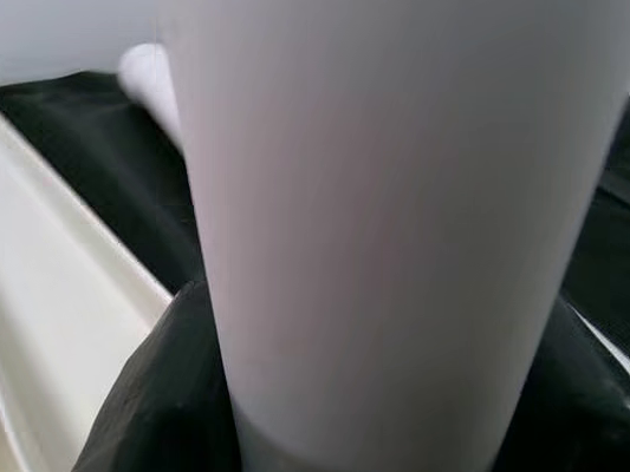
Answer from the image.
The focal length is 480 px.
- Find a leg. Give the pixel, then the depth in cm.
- <402, 201>, 4.9 cm
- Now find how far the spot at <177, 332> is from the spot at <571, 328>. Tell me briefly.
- Somewhere around 5.3 cm.
